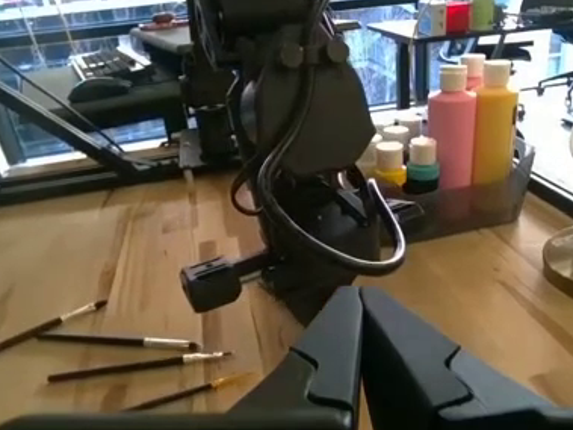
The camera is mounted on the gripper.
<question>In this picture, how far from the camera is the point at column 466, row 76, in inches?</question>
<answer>20 in from the camera.</answer>
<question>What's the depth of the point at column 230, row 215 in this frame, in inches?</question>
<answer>About 25 in from the camera.</answer>
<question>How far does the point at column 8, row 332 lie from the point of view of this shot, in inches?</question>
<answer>It's 18 in away.</answer>
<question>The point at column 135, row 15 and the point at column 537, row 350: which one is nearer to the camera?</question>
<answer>The point at column 537, row 350 sits closer.</answer>
